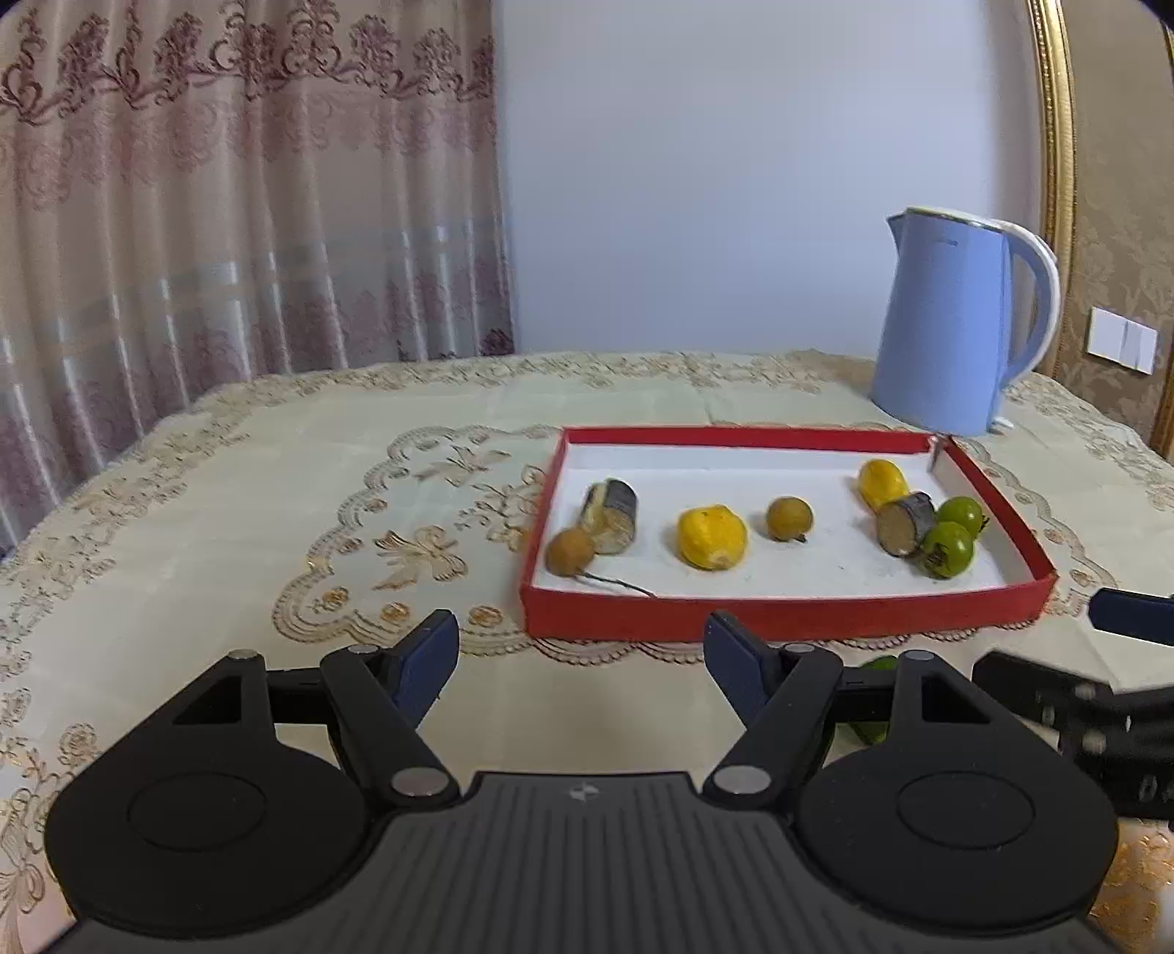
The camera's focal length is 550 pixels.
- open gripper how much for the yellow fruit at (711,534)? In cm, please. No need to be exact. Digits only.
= 4
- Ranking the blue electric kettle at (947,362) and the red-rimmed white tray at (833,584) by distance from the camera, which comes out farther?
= blue electric kettle
